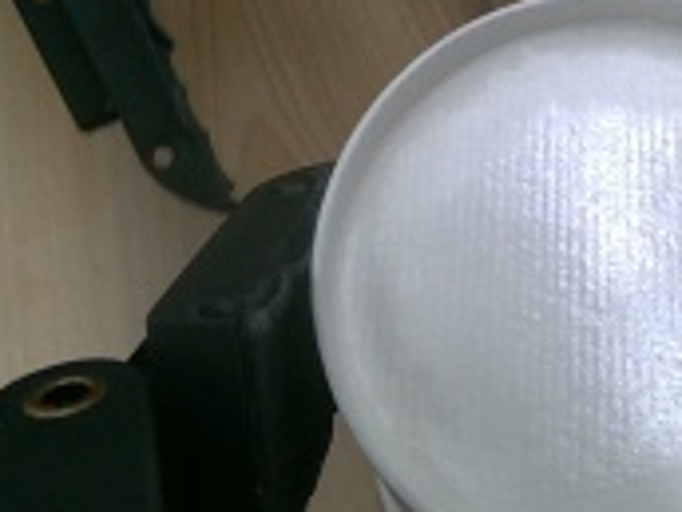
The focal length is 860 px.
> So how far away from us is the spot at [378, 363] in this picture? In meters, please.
Maybe 0.079 m.
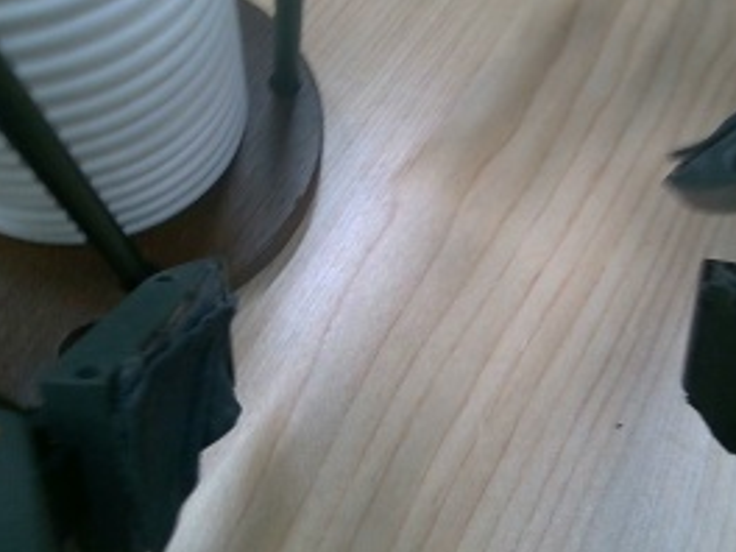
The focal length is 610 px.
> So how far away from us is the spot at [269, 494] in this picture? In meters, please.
Maybe 0.133 m.
